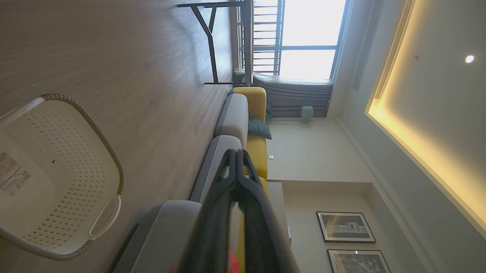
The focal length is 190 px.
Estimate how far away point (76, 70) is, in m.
0.51
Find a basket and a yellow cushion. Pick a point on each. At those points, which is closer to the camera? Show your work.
Basket: pixel (61, 174), depth ≈ 45.6 cm
Yellow cushion: pixel (255, 142), depth ≈ 281.1 cm
Compare the depths: 45.6 < 281.1
Closer to the camera: basket
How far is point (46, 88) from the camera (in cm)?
43.4
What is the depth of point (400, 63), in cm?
233.3
